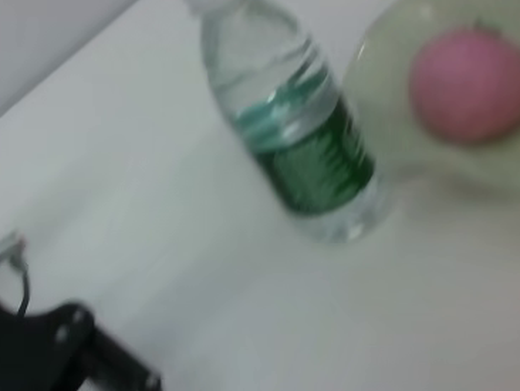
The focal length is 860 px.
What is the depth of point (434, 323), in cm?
42.0
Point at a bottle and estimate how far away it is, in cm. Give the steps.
Pixel: (290, 121)
Edge pixels: (225, 120), (329, 71)
Apparent size = √((329 − 225)² + (120 − 71)²) = 115 px
Real size ≈ 5.7 cm
Distance from the camera = focal length × real size / apparent size = 860 × 5.7 / 115 = 42.6 cm
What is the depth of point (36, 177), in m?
0.71
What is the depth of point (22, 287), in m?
0.61
